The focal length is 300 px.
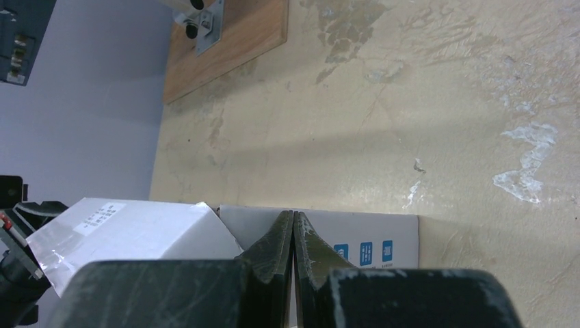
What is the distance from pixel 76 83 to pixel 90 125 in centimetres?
9.4

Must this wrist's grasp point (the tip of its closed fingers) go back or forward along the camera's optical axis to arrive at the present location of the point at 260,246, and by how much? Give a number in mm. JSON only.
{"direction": "back", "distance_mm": 54}

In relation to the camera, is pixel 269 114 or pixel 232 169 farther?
pixel 232 169

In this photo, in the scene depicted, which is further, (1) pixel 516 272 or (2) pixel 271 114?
(2) pixel 271 114

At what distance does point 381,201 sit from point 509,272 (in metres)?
0.117

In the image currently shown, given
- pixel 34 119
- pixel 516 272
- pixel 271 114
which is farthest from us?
pixel 34 119

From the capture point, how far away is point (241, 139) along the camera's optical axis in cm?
49.0

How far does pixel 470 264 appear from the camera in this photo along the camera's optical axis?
237mm

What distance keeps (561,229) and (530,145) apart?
6.3cm

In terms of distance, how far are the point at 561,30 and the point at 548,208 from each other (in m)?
0.132

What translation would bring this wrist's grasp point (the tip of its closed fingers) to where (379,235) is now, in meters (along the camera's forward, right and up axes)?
(0.074, 0.065, -0.024)

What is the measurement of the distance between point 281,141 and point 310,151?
6.0 centimetres

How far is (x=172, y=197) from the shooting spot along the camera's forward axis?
652mm

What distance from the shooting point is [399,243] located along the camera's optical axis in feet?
0.795

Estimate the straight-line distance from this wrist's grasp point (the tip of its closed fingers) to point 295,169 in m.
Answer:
0.245

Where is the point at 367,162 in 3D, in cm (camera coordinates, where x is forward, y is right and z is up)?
(31.7, 7.7, 0.5)

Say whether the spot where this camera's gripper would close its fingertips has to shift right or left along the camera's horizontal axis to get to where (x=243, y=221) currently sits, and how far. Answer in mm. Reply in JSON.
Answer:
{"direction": "left", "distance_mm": 24}

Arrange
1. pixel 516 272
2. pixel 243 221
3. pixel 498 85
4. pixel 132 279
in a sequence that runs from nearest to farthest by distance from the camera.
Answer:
pixel 132 279
pixel 243 221
pixel 516 272
pixel 498 85

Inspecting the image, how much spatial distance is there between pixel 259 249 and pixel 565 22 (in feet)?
0.908

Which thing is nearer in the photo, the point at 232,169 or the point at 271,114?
the point at 271,114

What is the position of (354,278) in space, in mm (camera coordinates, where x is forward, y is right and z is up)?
(32, 6, -12)

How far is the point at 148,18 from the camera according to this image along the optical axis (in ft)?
2.472

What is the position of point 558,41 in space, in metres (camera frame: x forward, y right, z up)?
(0.217, 0.195, 0.094)

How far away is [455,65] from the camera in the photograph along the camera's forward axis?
267 millimetres

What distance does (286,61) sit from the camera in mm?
437

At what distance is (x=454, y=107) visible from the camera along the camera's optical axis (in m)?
0.262

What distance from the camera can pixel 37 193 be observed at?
61.8cm
